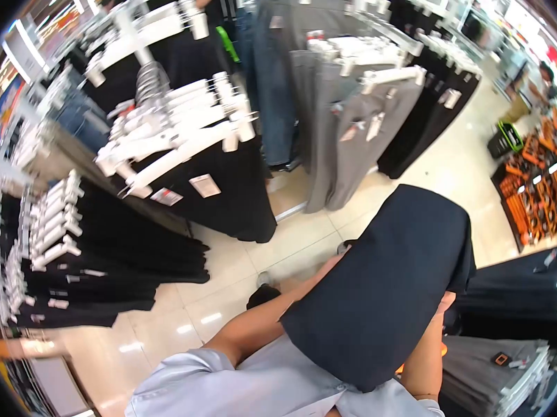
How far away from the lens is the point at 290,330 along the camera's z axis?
0.747 feet

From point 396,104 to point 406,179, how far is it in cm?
121.6

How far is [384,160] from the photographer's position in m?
1.31

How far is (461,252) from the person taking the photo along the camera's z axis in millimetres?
185

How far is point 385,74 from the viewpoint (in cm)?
38.4

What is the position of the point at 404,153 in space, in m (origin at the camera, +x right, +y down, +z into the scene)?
(0.815, -0.358, 1.180)

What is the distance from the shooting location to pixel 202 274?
132.4cm

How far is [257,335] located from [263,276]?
1002 mm

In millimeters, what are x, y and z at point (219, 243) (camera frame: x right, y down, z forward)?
(-404, 236, 1418)

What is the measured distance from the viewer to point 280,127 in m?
1.06

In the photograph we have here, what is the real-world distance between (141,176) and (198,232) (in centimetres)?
120.6

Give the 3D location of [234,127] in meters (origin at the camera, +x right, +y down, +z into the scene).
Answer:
(-0.079, -0.143, 0.355)

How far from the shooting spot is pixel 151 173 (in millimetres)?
340

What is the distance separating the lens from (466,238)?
18.4cm

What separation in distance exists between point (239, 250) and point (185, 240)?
1.237 ft

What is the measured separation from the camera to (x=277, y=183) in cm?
148.4

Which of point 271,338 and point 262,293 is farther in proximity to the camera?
point 262,293

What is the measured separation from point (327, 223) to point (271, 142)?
26.71 inches

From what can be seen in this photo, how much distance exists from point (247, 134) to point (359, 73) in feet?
1.03
